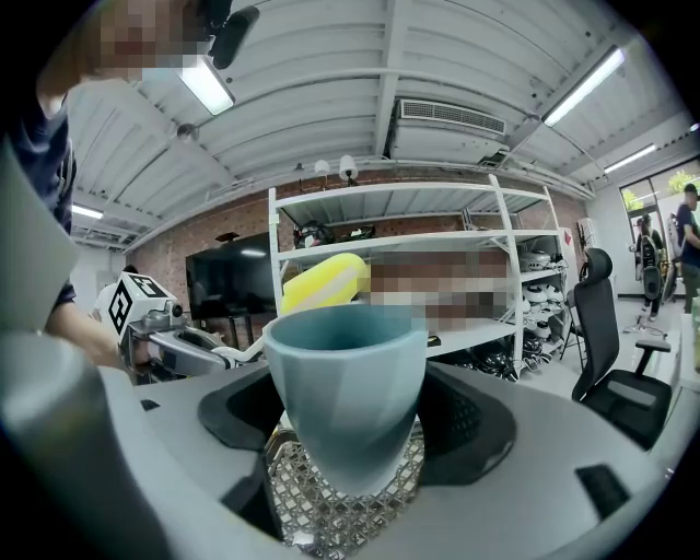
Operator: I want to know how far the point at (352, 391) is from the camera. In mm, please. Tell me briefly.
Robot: Relative to the camera, the point at (352, 391) sits at a depth of 68 mm.
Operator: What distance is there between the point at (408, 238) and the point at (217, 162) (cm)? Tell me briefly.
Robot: The distance separating the point at (408, 238) and the point at (217, 162) is roughly 234.6 cm.
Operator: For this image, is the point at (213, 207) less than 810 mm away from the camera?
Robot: no
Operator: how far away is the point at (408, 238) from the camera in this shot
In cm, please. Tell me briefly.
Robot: Along the camera's viewing axis, the point at (408, 238) is 109.8 cm out.
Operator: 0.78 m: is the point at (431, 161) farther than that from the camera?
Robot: yes
